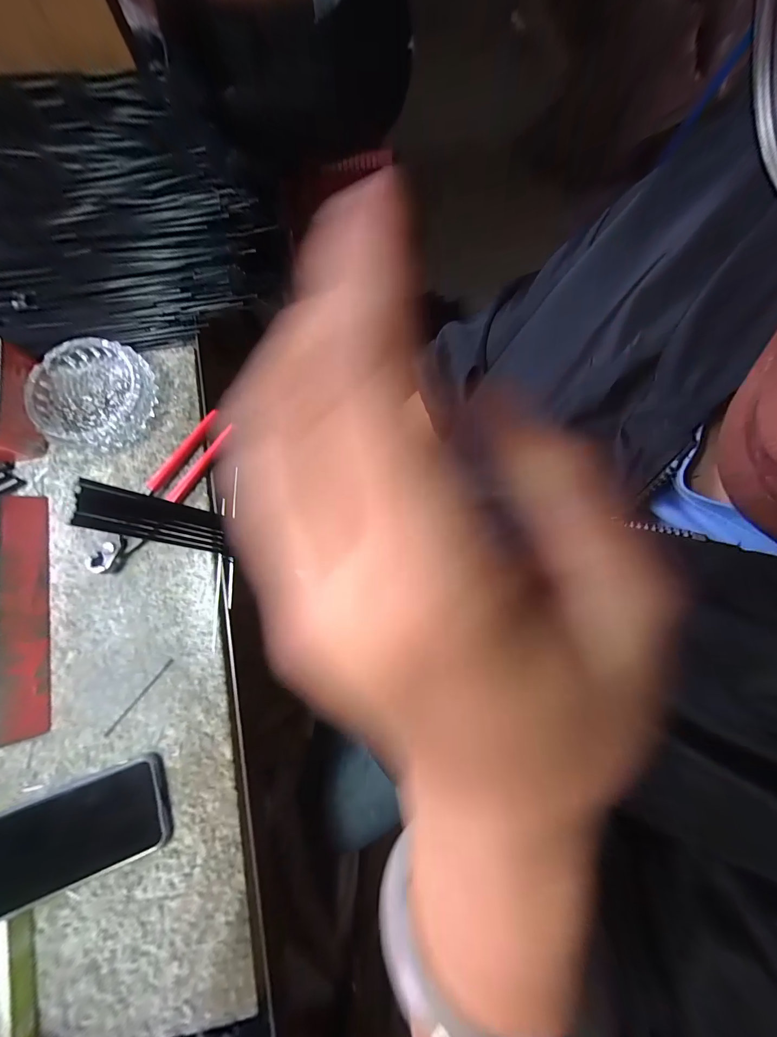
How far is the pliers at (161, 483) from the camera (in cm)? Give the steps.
Edges: (213, 409), (213, 554)
Physical span across the view ≈ 15.2 cm
Apparent span = 554 - 409 = 145 px
Focal length ≈ 330 px
Distance = focal length · physical span / apparent span = 330 · 15.2 / 145 = 34.6 cm
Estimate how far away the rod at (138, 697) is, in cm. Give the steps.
Edges: (173, 658), (104, 737)
Physical span across the view ≈ 10.0 cm
Apparent span = √((173 - 104)² + (737 - 658)²) = 105 px
Distance = focal length · physical span / apparent span = 330 · 10.0 / 105 = 31.4 cm
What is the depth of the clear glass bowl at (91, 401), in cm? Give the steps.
Edges: (25, 393), (158, 393)
Physical span across the view ≈ 14.5 cm
Apparent span = 158 - 25 = 133 px
Distance = focal length · physical span / apparent span = 330 · 14.5 / 133 = 36.0 cm
